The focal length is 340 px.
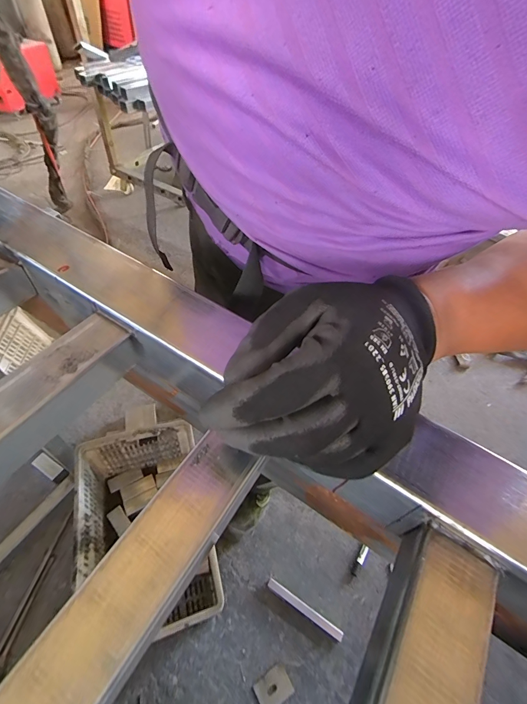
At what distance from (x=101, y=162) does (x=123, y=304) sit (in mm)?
1620

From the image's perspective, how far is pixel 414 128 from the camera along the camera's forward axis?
0.476 feet

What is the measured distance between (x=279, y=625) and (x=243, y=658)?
0.359 ft

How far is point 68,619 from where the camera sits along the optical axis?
165 mm

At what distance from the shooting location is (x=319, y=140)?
176mm

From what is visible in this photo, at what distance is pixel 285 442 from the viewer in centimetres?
16.9

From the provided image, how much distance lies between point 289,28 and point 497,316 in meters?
0.220

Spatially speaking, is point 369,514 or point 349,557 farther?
point 349,557

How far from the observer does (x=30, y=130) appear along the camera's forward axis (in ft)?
6.503

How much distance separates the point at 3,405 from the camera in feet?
0.735

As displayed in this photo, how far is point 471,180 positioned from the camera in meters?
0.149

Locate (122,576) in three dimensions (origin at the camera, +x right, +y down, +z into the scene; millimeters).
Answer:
(-73, 116, 176)

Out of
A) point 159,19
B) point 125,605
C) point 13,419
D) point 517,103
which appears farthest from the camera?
point 13,419

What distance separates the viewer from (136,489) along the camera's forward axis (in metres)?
0.970

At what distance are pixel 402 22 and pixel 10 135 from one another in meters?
2.678

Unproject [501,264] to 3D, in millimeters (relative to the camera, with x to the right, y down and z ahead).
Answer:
(183, -68, 263)

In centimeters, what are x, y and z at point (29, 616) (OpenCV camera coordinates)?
(-56.7, 64.0, 82.3)

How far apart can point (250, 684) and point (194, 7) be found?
1164mm

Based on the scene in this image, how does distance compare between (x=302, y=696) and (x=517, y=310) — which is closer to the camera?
(x=517, y=310)

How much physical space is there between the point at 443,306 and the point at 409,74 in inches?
5.68

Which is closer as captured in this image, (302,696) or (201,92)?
(201,92)

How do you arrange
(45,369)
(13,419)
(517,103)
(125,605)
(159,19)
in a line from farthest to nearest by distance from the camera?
(45,369), (13,419), (159,19), (125,605), (517,103)

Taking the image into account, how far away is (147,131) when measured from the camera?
203.6 centimetres
